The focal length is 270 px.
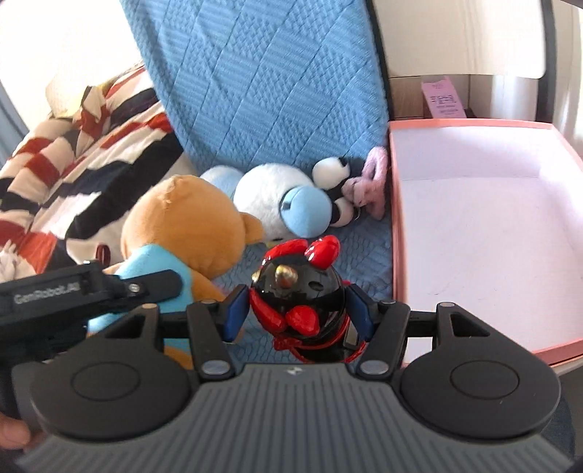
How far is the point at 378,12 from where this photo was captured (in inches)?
10.54

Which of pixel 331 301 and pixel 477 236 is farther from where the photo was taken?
pixel 477 236

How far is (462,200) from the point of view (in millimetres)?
352

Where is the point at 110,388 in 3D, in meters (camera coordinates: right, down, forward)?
(-0.040, 0.035, 0.042)

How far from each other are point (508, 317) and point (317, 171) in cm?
33.4

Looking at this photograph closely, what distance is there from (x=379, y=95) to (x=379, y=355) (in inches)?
12.99

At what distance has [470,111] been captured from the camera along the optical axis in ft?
2.956

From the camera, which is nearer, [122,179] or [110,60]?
[122,179]

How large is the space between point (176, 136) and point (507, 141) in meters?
0.588

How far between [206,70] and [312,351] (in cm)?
40.0

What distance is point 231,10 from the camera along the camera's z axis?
0.871 feet

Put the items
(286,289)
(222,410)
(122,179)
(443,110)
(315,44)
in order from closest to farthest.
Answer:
(222,410)
(286,289)
(315,44)
(122,179)
(443,110)

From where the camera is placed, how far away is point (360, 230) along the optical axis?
14.95 inches

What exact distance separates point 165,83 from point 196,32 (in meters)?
0.108

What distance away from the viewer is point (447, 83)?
799 millimetres

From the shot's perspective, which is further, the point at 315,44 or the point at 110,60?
the point at 110,60

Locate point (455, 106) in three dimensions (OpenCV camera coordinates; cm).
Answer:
(63.7, -47.7, 82.2)

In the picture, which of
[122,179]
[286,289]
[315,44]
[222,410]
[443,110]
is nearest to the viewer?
[222,410]

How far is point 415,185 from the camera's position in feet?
1.294

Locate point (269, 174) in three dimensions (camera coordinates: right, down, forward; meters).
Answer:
(-0.031, -0.076, 0.373)

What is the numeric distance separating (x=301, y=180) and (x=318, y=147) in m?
0.077

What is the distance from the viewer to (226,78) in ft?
1.152

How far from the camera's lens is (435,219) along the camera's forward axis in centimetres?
34.8
